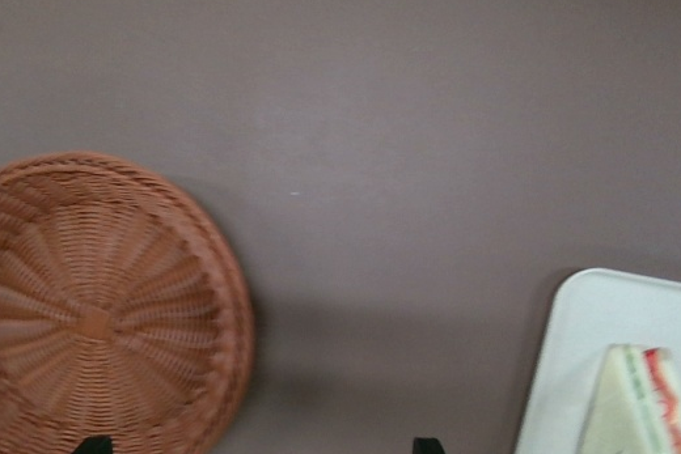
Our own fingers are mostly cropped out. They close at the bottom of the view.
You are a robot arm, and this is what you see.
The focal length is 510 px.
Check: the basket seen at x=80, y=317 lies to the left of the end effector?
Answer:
Yep
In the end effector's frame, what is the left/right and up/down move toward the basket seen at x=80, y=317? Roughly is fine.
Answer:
19 cm to the left, 3 cm down.
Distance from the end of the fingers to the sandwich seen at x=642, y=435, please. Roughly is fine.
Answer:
Approximately 36 cm.
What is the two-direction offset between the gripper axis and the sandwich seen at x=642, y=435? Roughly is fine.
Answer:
27 cm to the right, 10 cm down.
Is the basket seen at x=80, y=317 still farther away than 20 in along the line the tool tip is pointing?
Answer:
Nope
